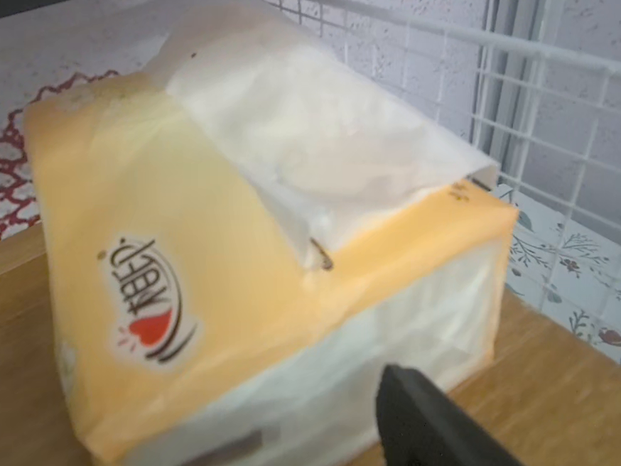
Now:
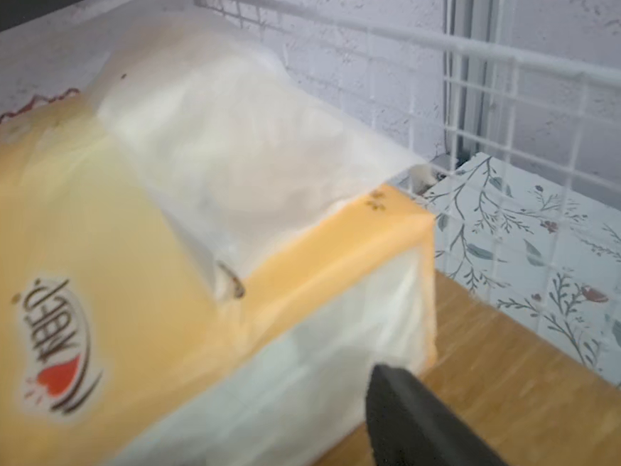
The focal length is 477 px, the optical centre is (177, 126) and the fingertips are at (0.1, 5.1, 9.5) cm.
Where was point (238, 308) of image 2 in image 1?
[327, 279]
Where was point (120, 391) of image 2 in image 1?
[214, 346]
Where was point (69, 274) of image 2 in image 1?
[155, 235]
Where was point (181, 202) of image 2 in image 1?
[263, 177]
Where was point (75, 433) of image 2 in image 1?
[170, 381]
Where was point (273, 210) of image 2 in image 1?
[354, 193]
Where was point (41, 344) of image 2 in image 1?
[131, 298]
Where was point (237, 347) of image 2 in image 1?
[325, 316]
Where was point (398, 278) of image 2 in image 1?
[475, 269]
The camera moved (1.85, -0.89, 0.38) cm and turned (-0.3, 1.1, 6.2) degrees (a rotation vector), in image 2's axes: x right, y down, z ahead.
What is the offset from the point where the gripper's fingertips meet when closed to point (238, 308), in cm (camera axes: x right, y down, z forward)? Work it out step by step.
Match in image 1: (327, 279)
Lens distortion: small
Corrected for the turn = (327, 279) rotated by (0.3, -1.1, -6.2) degrees = (332, 259)
Parallax in x = 332 - 238 = 94 px
Pixels from centre = 332 - 177 = 155 px
Depth = (focal length · move right - pixels from centre · move ahead) / parallax = (477 · 1.85 - 155 · 0.38) / 94 = (882.45 - 58.9) / 94 = 823.55 / 94 = 8.8 cm
Right of the camera ≈ 1.1 cm
Down from the camera ≈ 3.1 cm
From the fingertips = (right, down, depth) - fingertips = (1.1, 3.1, 8.8) - (0.1, 5.1, 9.5) = (1.0, -2.0, -0.7) cm
Between the fingers? no
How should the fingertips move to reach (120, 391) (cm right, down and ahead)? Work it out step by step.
Match in image 1: (214, 346)
Lens distortion: small
Corrected for the turn = (214, 346) rotated by (0.3, -1.1, -6.2) degrees = (228, 338)
Parallax in x = 228 - 120 = 108 px
Pixels from centre = 228 - 177 = 51 px
Depth = (focal length · move right - pixels from centre · move ahead) / parallax = (477 · 1.85 - 51 · 0.38) / 108 = (882.45 - 19.38) / 108 = 863.07 / 108 = 8.0 cm
Right of the camera ≈ -1.0 cm
Down from the camera ≈ 4.1 cm
From the fingertips = (right, down, depth) - fingertips = (-1.0, 4.1, 8.0) - (0.1, 5.1, 9.5) = (-1.1, -1.0, -1.5) cm
Between the fingers? maybe
